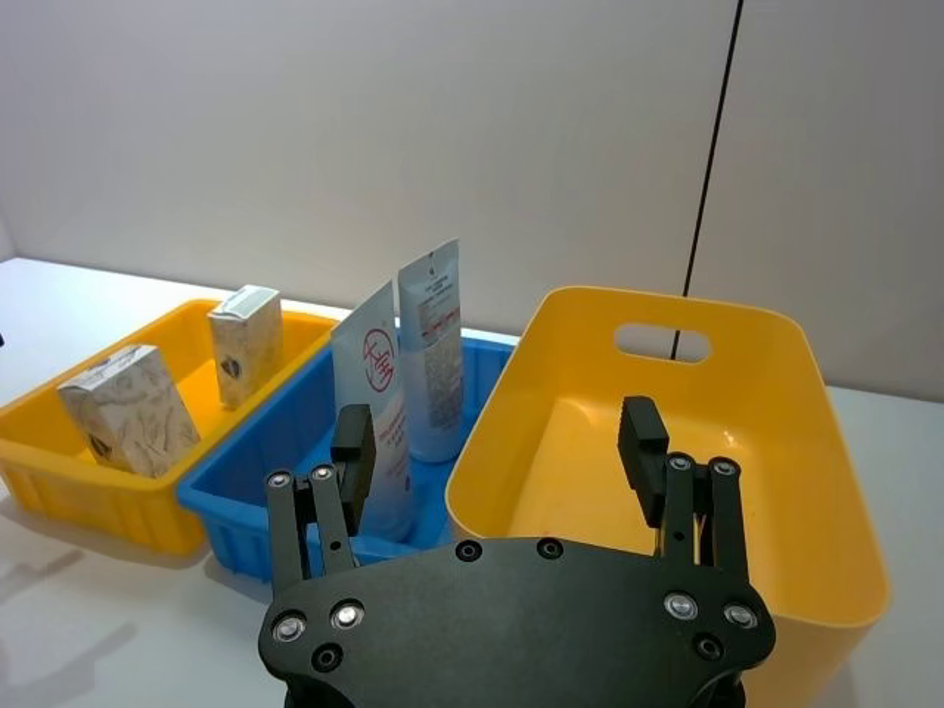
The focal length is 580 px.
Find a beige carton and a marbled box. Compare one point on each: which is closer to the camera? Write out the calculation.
Beige carton: at (244, 341), depth ≈ 47.3 cm
Marbled box: at (129, 410), depth ≈ 39.3 cm
Depths: 39.3 < 47.3
Closer to the camera: marbled box
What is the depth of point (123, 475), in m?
0.362
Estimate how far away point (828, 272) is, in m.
0.558
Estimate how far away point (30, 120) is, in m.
0.738
